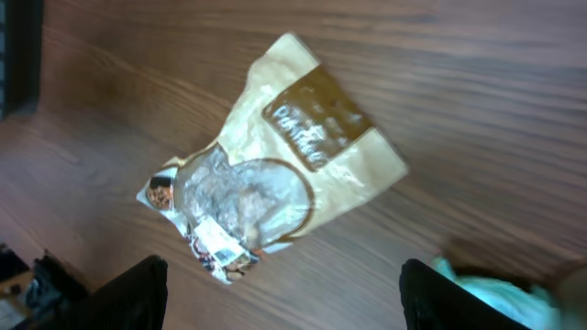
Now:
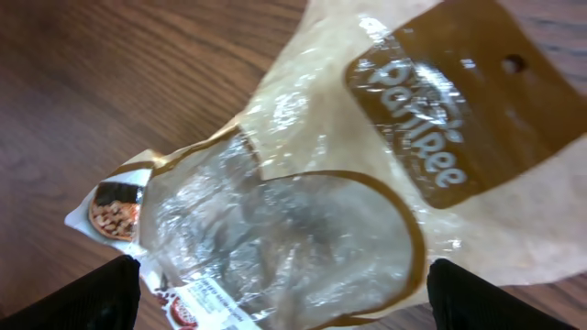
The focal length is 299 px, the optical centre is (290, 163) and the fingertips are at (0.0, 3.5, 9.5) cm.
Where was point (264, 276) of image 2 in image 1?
[238, 216]
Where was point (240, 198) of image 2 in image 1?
[221, 175]
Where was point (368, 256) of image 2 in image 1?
[287, 200]
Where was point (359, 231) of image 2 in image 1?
[280, 187]
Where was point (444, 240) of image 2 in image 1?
[319, 188]
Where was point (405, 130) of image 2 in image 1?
[292, 136]
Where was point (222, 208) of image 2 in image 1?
[213, 181]
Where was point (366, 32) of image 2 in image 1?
[269, 94]
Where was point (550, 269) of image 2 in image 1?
[363, 196]
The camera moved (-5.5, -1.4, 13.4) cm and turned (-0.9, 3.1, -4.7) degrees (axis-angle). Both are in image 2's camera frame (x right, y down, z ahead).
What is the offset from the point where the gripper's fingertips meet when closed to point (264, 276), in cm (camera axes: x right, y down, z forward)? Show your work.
Same point in image 1: (238, 216)
Lens distortion: small
Corrected for the turn = (238, 216) rotated by (0.9, -3.1, 4.7) degrees = (217, 207)
Parallax in y = 207 - 276 = -69 px
Pixels from centre = 207 - 163 = 44 px
Depth = (focal length × move down - pixels from centre × move ahead) / parallax = (299 × (-1.4) - 44 × 13.4) / (-69) = (-418.6 - 589.6) / (-69) = -1008.2 / (-69) = 14.6 cm
Right of the camera = (x - centre x) × depth / focal length = (264 - 290) × 14.6 / 299 = -1.3 cm
Down from the camera = (y - centre y) × depth / focal length = (276 - 163) × 14.6 / 299 = 5.5 cm
Offset = (right, down, depth) - fingertips = (-1.3, 5.5, 14.6) - (0.0, 3.5, 9.5) = (-1.3, 2.0, 5.1) cm
Is that point where the fingertips would close? no
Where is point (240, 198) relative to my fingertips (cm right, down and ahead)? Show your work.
Same point in image 1: (221, 175)
Lens distortion: small
Corrected for the turn = (221, 175) rotated by (0.9, -3.1, 4.7) degrees = (203, 164)
Parallax in x = 203 - 240 = -37 px
Pixels from centre = 203 - 290 = -87 px
Depth = (focal length × move right - pixels from centre × move ahead) / parallax = (299 × (-5.5) - (-87) × 13.4) / (-37) = (-1644.5 - (-1165.8)) / (-37) = -478.7 / (-37) = 12.9 cm
Right of the camera = (x - centre x) × depth / focal length = (240 - 290) × 12.9 / 299 = -2.2 cm
Down from the camera = (y - centre y) × depth / focal length = (198 - 163) × 12.9 / 299 = 1.5 cm
Offset = (right, down, depth) - fingertips = (-2.2, 1.5, 12.9) - (0.0, 3.5, 9.5) = (-2.2, -2.0, 3.4) cm
Is that point where the fingertips would close? no
